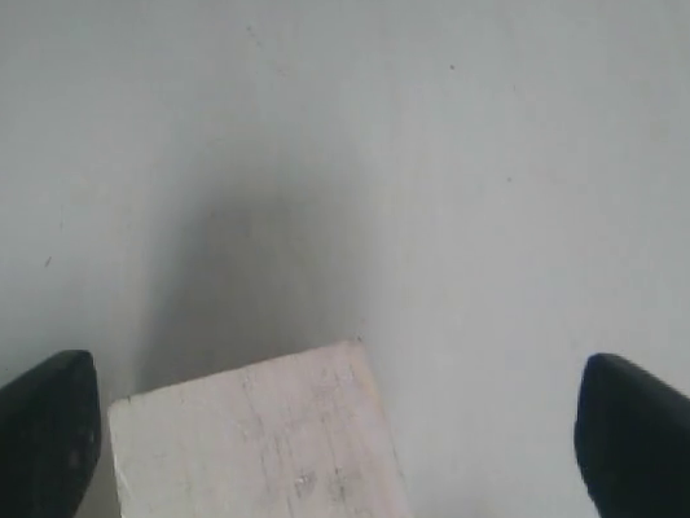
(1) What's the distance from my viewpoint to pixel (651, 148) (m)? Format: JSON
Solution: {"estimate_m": 0.332}
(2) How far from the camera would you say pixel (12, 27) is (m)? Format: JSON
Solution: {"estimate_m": 0.288}
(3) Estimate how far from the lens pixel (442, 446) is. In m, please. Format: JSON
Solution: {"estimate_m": 0.272}
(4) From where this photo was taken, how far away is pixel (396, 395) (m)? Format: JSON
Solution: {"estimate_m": 0.275}
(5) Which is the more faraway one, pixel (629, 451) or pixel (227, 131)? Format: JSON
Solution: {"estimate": "pixel (227, 131)"}
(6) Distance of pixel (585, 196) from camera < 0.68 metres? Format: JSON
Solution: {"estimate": true}
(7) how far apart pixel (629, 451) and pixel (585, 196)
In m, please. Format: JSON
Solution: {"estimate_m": 0.234}
